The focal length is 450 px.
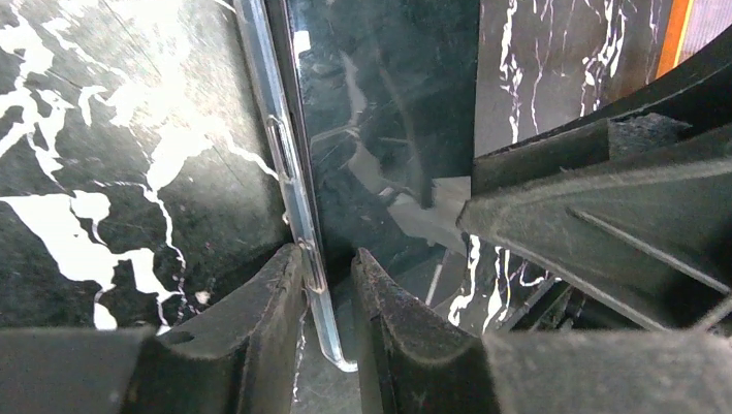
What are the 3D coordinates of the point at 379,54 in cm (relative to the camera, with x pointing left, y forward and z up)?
(-0.4, 14.4, 4.9)

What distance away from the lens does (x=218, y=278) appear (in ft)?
0.43

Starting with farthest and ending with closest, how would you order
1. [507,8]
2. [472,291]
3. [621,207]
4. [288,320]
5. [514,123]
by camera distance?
[472,291]
[514,123]
[507,8]
[621,207]
[288,320]

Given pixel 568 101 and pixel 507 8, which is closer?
pixel 507 8

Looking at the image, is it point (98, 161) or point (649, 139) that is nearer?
point (98, 161)

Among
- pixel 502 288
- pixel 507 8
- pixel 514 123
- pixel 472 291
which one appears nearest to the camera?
pixel 507 8

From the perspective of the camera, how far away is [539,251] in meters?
0.16

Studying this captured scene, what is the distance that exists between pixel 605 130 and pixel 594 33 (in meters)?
0.13

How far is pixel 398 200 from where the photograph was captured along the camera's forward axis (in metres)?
0.17

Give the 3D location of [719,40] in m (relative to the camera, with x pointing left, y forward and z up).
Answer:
(-0.118, 0.157, 0.056)

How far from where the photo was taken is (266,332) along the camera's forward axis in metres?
0.08

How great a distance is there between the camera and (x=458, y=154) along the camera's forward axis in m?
0.20

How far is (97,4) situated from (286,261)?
77 millimetres

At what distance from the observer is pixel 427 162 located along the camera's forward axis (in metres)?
0.18

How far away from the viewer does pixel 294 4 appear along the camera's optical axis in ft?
0.38

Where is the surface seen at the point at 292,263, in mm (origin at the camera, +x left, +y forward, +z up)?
(21, 129, -16)

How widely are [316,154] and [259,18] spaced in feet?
0.14

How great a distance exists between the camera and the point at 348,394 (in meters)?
0.20

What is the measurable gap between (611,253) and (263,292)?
0.12m

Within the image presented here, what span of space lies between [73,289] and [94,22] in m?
0.06

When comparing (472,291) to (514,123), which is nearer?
(514,123)

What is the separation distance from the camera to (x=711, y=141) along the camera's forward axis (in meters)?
0.13

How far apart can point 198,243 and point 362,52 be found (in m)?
0.08
